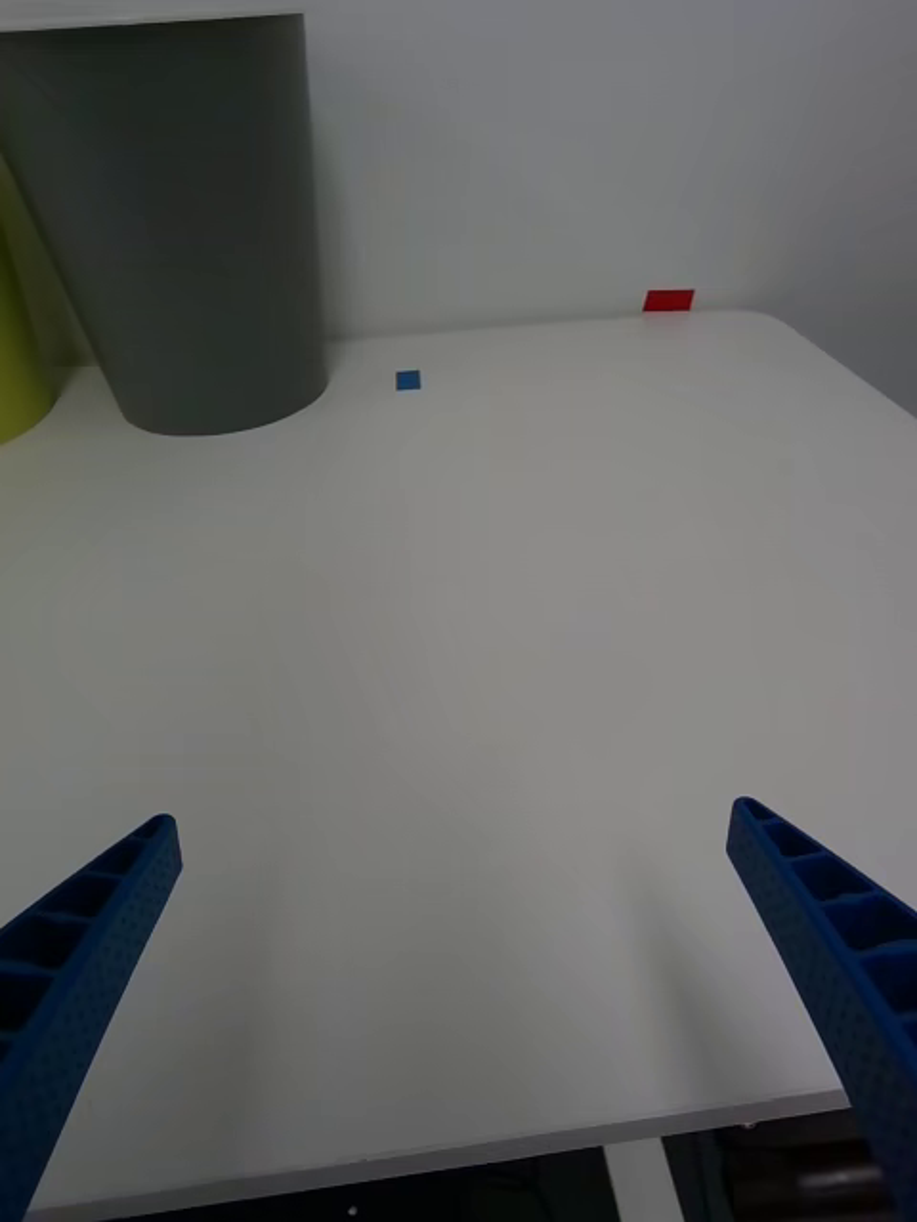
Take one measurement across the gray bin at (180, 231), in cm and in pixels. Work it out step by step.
Physical span ≈ 15.7 cm
Opposite edges: (42, 238), (315, 220)
Span in the image = √((315 − 42)² + (238 − 220)²) = 274 px
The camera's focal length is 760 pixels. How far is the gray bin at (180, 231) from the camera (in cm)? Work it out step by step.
Depth = focal length × physical span / span in the image = 760 × 15.7 / 274 = 43.5 cm
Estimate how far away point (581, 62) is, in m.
0.499
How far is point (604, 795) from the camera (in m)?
0.265
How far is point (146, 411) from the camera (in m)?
0.490
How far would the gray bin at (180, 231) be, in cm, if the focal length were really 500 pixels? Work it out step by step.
Depth = focal length × physical span / span in the image = 500 × 15.7 / 274 = 28.6 cm
